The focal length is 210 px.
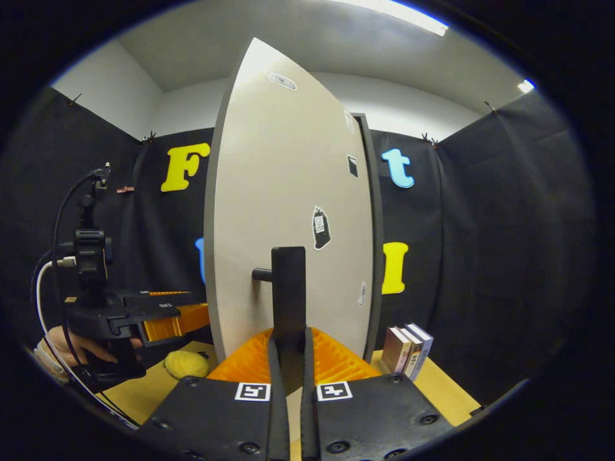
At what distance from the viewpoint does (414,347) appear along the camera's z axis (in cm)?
41.1

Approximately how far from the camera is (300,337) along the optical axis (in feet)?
0.373

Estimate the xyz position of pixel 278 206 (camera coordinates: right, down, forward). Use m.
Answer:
(-0.022, -0.021, 0.155)

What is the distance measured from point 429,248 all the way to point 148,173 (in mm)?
1512

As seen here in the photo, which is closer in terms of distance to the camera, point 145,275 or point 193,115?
point 145,275

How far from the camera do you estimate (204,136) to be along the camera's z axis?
0.877 meters

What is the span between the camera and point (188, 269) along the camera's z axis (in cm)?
78.5

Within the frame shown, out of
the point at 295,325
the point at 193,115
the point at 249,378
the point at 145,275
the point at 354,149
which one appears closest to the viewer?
the point at 249,378

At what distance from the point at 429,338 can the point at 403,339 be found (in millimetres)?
80

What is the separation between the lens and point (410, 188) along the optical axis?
0.889 meters

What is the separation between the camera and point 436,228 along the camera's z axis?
863 millimetres

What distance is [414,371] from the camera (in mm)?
406

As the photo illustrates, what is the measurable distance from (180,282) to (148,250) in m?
0.257

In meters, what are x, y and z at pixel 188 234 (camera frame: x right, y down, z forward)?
(-0.532, 0.019, 0.811)

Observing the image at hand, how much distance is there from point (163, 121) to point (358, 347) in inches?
61.92

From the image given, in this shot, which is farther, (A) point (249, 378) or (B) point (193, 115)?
(B) point (193, 115)

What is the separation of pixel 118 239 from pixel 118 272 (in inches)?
7.49

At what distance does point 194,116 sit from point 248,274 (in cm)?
132.1

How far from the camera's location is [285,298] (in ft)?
0.369

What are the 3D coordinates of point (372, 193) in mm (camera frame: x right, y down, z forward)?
(120, -77, 358)

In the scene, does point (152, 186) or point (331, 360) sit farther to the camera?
point (152, 186)

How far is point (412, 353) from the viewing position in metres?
0.413

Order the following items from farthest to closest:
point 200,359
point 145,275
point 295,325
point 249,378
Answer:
point 145,275
point 200,359
point 295,325
point 249,378
